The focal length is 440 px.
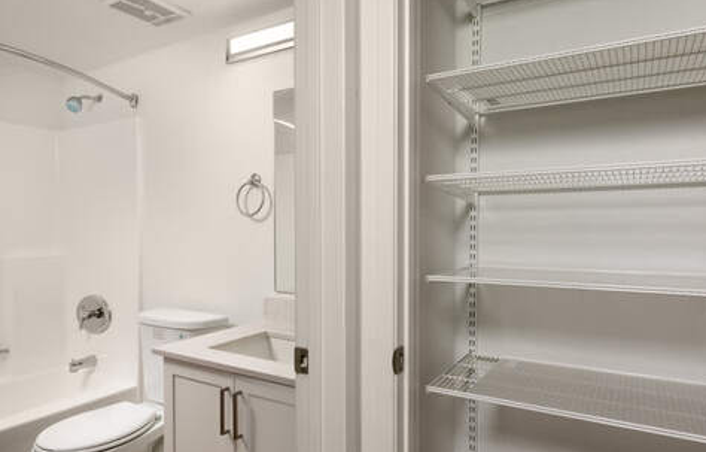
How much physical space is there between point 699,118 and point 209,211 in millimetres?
2029

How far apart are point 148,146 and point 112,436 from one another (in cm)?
160

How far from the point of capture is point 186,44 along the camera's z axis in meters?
2.43

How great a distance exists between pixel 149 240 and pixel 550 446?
7.39 feet

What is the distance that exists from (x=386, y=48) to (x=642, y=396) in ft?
3.62

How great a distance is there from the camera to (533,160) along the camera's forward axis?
142 cm

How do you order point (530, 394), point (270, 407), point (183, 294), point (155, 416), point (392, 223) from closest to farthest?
1. point (392, 223)
2. point (530, 394)
3. point (270, 407)
4. point (155, 416)
5. point (183, 294)

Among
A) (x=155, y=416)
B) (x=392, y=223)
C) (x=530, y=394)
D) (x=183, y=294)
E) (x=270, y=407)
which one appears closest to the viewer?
(x=392, y=223)

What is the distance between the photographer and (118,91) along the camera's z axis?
253 centimetres

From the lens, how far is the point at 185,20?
2.22 metres

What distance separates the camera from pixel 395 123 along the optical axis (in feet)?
3.17

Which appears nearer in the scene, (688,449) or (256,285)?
(688,449)

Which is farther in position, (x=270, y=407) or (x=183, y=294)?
(x=183, y=294)

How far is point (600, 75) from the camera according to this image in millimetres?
1205

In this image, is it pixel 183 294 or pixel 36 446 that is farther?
pixel 183 294

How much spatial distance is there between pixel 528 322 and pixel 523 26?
3.13ft

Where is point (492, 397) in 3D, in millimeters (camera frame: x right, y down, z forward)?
(365, 451, 1125)

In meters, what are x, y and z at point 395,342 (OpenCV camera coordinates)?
(0.09, 0.26, 0.95)

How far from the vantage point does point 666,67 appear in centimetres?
117

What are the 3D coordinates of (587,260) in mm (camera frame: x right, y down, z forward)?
(715, 107, 1334)

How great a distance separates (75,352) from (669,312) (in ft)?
10.6

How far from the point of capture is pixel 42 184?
9.50 ft

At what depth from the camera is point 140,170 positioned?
8.52 feet
